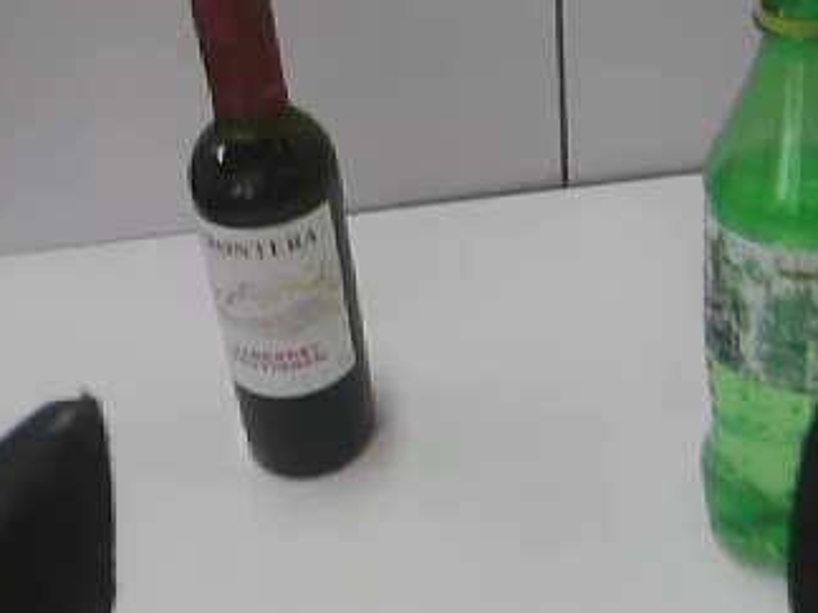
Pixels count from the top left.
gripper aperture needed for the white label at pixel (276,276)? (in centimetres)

It's about 5.3 centimetres across.

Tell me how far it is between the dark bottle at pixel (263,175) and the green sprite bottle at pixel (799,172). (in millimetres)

Just about 203 millimetres.

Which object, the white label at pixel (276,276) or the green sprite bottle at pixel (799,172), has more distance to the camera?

Probably the white label.

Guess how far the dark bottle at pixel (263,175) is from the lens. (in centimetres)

That's 48.5 centimetres.

